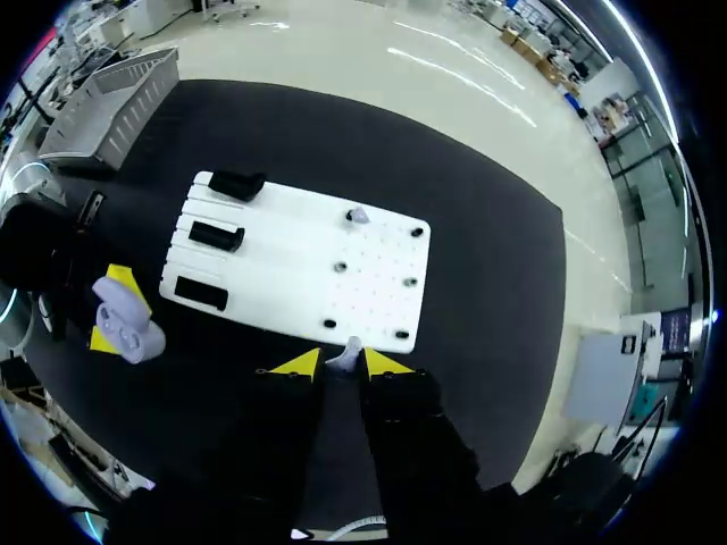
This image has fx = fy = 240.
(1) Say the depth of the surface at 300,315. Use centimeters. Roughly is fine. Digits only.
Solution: 24
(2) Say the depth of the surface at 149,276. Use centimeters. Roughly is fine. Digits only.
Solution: 21
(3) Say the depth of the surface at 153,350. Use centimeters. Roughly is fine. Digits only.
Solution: 10
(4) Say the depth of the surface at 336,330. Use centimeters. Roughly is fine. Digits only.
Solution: 24
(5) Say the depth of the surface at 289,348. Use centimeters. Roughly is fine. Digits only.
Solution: 23
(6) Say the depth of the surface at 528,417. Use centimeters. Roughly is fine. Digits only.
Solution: 28
